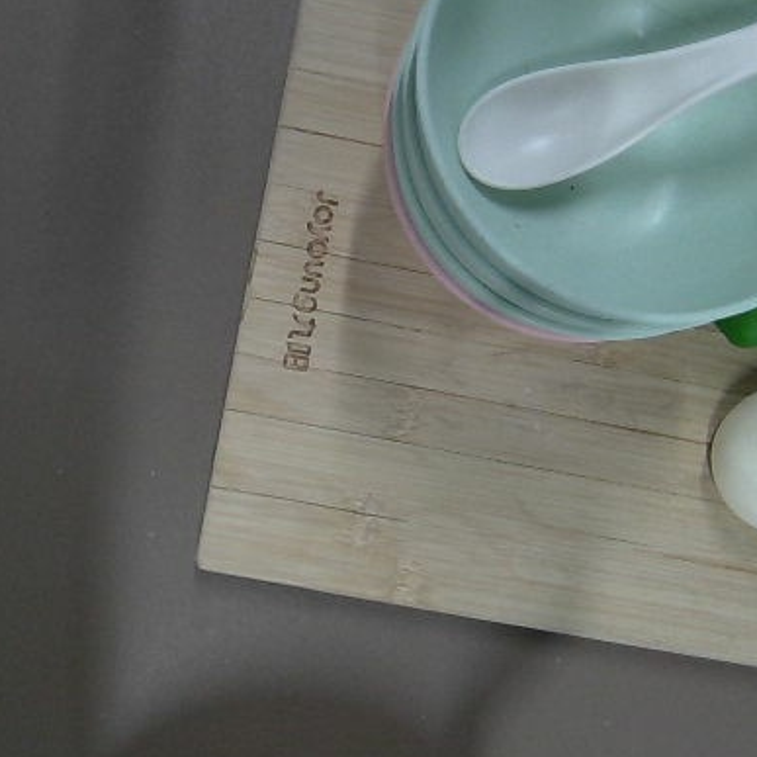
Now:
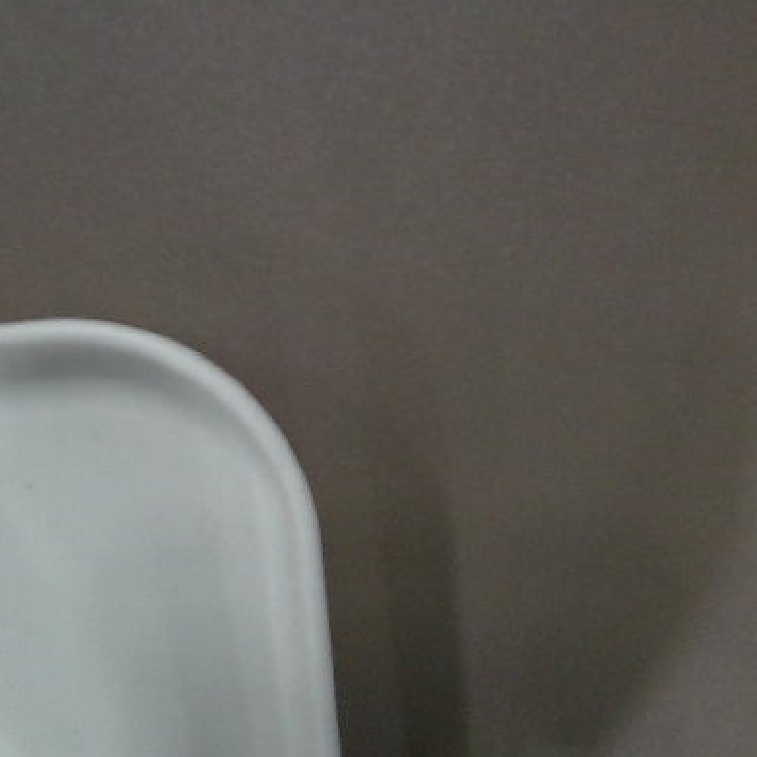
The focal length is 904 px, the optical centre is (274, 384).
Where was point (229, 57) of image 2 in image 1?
out of view
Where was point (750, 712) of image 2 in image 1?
out of view
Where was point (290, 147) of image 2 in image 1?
out of view
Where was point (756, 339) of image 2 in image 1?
out of view
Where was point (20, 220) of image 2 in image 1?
out of view
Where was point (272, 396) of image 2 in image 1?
out of view
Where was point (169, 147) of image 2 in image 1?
out of view
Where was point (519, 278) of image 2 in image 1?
out of view
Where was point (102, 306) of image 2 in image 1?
out of view
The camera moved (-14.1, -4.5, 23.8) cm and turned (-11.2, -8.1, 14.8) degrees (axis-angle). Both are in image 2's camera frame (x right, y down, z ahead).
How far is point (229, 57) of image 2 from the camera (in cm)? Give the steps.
In image 1: out of view, so can't triangulate
Estimated depth ≈ 12.9 cm
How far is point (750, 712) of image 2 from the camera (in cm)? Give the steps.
In image 1: out of view, so can't triangulate
Estimated depth ≈ 14.6 cm
